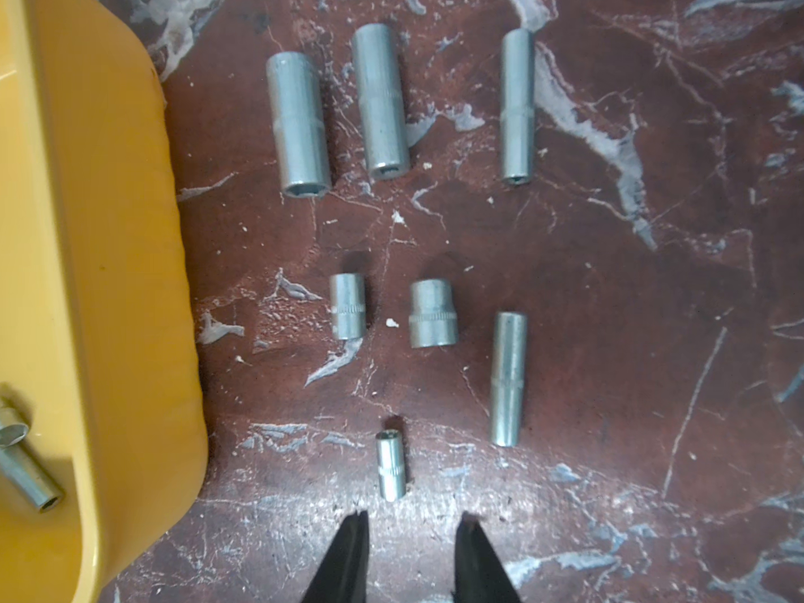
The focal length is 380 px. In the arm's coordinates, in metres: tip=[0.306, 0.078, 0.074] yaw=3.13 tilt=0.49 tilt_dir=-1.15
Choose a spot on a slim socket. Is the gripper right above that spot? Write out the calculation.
Slim socket: pixel (34, 482)
Going straight down, the gripper lands at: (444, 445)
Error right in the picture ≈ -0.213 m
Error up in the picture ≈ -0.033 m
Picture right, in the arm's axes = (cos(yaw), sin(yaw)) = (cos(3.13), sin(3.13)) = (-1.000, 0.012)
Picture up, in the arm's axes = (-sin(yaw), cos(yaw)) = (-0.012, -1.000)
Move = error right × picture right + error up × picture up = -0.213 × (-1.000, 0.012) + (-0.033) × (-0.012, -1.000) = (0.213, 0.030) m
Target = tip + move = (0.306, 0.078) + (0.213, 0.030) = (0.519, 0.108) m
Length of the move = √(0.213² + 0.030²) = 0.215 m
Lined up (within 0.02 m)? 0.215 ≥ 0.02, so no
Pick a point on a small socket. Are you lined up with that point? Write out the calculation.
Small socket: pixel (392, 468)
Going straight down, the gripper lands at: (444, 445)
Error right in the picture ≈ -0.020 m
Error up in the picture ≈ -0.007 m
Picture right, in the arm's axes = (cos(yaw), sin(yaw)) = (cos(3.13), sin(3.13)) = (-1.000, 0.012)
Picture up, in the arm's axes = (-sin(yaw), cos(yaw)) = (-0.012, -1.000)
Move = error right × picture right + error up × picture up = -0.020 × (-1.000, 0.012) + (-0.007) × (-0.012, -1.000) = (0.020, 0.007) m
Target = tip + move = (0.306, 0.078) + (0.020, 0.007) = (0.326, 0.085) m
Length of the move = √(0.020² + 0.007²) = 0.021 m
Lined up (within 0.02 m)? 0.021 ≥ 0.02, so no
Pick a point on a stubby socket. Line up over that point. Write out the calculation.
Stubby socket: pixel (4, 422)
Going straight down, the gripper lands at: (444, 445)
Error right in the picture ≈ -0.226 m
Error up in the picture ≈ -0.005 m (measured in the arm's xy plane; from this camera angle, the point appears above the landing spot)
Picture right, in the arm's axes = (cos(yaw), sin(yaw)) = (cos(3.13), sin(3.13)) = (-1.000, 0.012)
Picture up, in the arm's axes = (-sin(yaw), cos(yaw)) = (-0.012, -1.000)
Move = error right × picture right + error up × picture up = -0.226 × (-1.000, 0.012) + (-0.005) × (-0.012, -1.000) = (0.226, 0.002) m
Target = tip + move = (0.306, 0.078) + (0.226, 0.002) = (0.532, 0.080) m
Length of the move = √(0.226² + 0.002²) = 0.226 m
Already lined up (within 0.02 m)? 0.226 ≥ 0.02, so no
